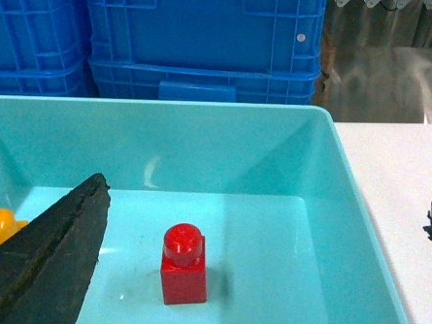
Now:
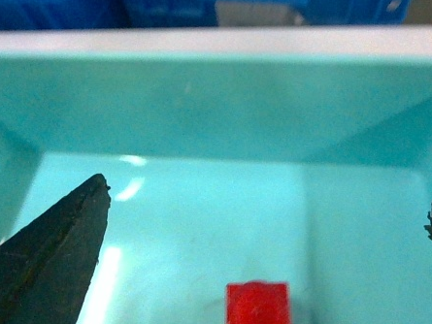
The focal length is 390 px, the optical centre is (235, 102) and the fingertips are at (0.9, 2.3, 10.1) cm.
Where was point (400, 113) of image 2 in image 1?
[279, 145]
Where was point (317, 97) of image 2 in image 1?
[229, 133]
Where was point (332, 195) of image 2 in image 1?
[243, 210]
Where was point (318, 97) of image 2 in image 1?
[230, 133]
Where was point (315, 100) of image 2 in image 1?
[228, 135]
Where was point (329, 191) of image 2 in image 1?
[241, 207]
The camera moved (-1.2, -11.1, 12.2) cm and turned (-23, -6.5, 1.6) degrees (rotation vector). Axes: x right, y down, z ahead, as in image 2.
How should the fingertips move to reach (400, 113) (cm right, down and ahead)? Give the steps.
Same point in image 1: (279, 145)
Lens distortion: small
Without the rotation = (279, 145) rotated by (23, 6.5, -1.6) degrees = (327, -18)
Shift in y = -18 - 113 = -131 px
Pixels from centre = -18 - 102 = -120 px
Depth = (focal length * move down - pixels from centre * move ahead) / shift = (390 * (-11.1) - (-120) * 12.2) / (-131) = (-4329 - (-1464)) / (-131) = -2865 / (-131) = 21.9 cm
Right of the camera = (x - centre x) * depth / focal length = (400 - 235) * 21.9 / 390 = 9.3 cm
Down from the camera = (y - centre y) * depth / focal length = (113 - 102) * 21.9 / 390 = 0.6 cm
Offset = (right, down, depth) - fingertips = (9.3, 0.6, 21.9) - (0.9, 2.3, 10.1) = (8.4, -1.7, 11.8) cm
If I closed now, would that point be between the fingertips? no
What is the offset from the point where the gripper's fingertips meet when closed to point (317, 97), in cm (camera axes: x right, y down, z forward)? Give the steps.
Same point in image 1: (229, 133)
Lens distortion: small
Without the rotation = (229, 133) rotated by (23, 6.5, -1.6) degrees = (273, -29)
Shift in y = -29 - 97 = -126 px
Pixels from centre = -29 - 102 = -131 px
Depth = (focal length * move down - pixels from centre * move ahead) / shift = (390 * (-11.1) - (-131) * 12.2) / (-126) = (-4329 - (-1598.2)) / (-126) = -2730.8 / (-126) = 21.7 cm
Right of the camera = (x - centre x) * depth / focal length = (317 - 235) * 21.7 / 390 = 4.6 cm
Down from the camera = (y - centre y) * depth / focal length = (97 - 102) * 21.7 / 390 = -0.3 cm
Offset = (right, down, depth) - fingertips = (4.6, -0.3, 21.7) - (0.9, 2.3, 10.1) = (3.7, -2.6, 11.6) cm
If I closed now, would that point be between the fingertips? no
